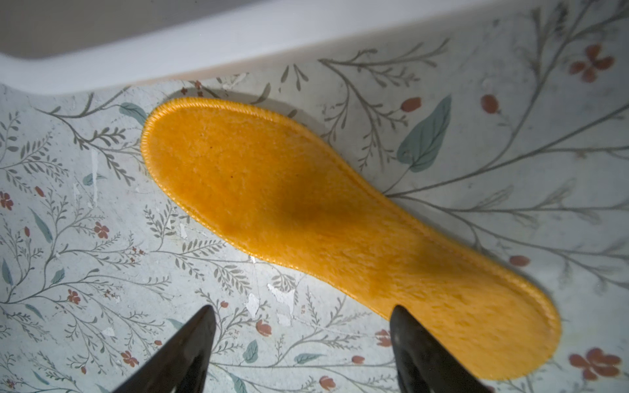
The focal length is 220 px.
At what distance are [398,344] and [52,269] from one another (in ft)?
0.95

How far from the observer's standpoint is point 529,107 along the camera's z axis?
90 mm

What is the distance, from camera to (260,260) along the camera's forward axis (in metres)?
0.14

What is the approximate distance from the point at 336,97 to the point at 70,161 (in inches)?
7.68

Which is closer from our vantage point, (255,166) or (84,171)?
(255,166)

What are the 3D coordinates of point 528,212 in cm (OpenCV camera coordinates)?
(10.1, 0.8, 9.9)

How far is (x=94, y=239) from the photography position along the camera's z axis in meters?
0.18

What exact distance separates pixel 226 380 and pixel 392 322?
0.16 meters

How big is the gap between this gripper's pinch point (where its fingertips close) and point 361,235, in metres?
0.05

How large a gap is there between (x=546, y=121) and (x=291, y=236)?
12.4 centimetres

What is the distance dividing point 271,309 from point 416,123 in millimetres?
137

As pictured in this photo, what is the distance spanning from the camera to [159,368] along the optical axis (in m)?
0.06

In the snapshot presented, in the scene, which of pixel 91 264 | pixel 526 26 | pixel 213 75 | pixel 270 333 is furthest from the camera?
pixel 91 264

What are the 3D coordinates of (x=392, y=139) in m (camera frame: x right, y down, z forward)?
(0.042, -0.024, 0.106)

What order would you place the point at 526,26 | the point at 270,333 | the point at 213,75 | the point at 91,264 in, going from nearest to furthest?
the point at 526,26
the point at 213,75
the point at 270,333
the point at 91,264

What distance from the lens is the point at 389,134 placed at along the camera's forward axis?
0.10 meters

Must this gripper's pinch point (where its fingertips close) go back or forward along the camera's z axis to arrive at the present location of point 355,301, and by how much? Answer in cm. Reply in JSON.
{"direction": "forward", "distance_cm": 3.9}

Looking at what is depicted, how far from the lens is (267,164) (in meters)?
0.12

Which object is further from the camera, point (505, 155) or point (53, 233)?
point (53, 233)

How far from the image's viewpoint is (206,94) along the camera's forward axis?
124 millimetres

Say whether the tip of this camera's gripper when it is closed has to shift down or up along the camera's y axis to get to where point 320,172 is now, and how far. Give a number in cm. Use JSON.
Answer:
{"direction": "up", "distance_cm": 6.0}

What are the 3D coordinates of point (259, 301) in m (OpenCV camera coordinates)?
(-0.031, 0.070, 0.152)

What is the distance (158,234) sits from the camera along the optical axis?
15.9cm

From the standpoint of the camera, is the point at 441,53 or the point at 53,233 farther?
the point at 53,233

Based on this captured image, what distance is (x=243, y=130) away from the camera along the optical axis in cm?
11.7

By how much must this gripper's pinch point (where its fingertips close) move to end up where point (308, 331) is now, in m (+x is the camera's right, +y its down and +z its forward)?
(0.002, 0.036, 0.053)

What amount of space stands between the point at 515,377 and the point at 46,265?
35.8cm
